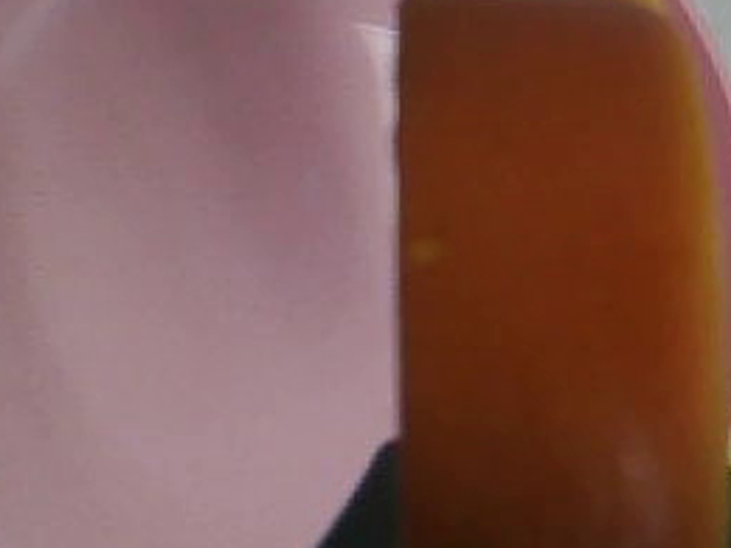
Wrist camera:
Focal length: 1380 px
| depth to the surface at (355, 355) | 318 mm |
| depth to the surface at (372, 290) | 318 mm |
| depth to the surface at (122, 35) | 288 mm |
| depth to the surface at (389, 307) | 320 mm |
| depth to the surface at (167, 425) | 301 mm |
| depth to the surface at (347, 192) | 313 mm |
